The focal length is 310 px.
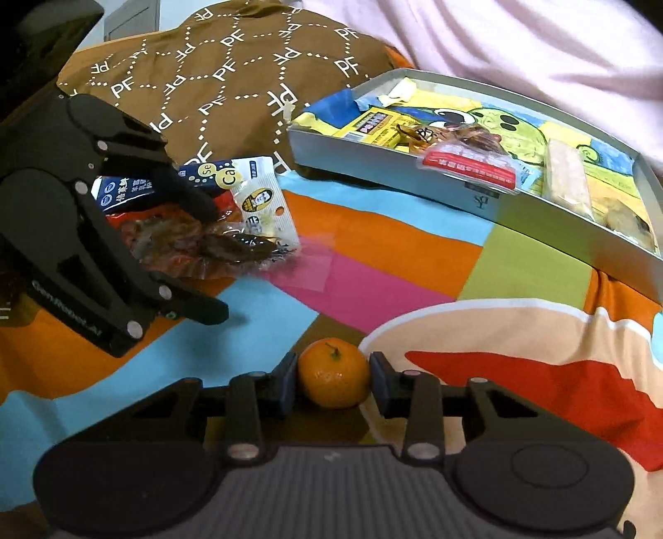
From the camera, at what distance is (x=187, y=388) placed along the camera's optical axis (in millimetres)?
82

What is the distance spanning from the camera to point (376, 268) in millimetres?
188

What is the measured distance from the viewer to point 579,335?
5.39 inches

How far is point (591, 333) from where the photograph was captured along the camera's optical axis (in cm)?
13.2

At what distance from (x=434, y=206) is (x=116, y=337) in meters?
0.206

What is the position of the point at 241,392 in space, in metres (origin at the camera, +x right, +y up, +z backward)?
(-0.027, -0.031, -0.082)

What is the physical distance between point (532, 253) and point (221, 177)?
24.4cm

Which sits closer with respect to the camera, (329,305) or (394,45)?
(329,305)

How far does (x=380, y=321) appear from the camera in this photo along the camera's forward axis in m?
0.174

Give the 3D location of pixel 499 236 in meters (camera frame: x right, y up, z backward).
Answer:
(0.109, 0.033, -0.180)

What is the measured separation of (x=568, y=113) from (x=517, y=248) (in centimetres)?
28.7

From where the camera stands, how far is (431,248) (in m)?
0.185

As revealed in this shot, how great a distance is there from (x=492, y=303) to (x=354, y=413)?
9.9cm

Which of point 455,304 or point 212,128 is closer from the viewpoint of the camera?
point 455,304

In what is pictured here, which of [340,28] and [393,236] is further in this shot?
[340,28]

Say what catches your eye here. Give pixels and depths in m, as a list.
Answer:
- tangerine (333, 373): 0.124 m
- box (477, 199): 0.183 m

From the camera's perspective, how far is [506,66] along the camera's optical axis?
10.99 inches

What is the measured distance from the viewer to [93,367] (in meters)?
0.139
